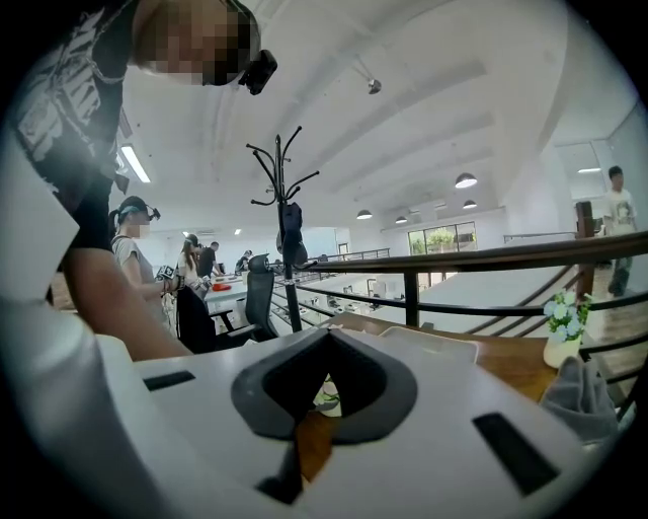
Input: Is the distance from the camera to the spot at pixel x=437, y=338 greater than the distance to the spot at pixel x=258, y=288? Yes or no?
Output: No.
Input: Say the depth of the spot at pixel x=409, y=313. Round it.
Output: About 65 cm.
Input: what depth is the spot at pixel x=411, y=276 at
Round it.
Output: About 64 cm.
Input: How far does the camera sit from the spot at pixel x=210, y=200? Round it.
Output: About 409 cm.
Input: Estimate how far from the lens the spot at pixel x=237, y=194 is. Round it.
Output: About 424 cm.
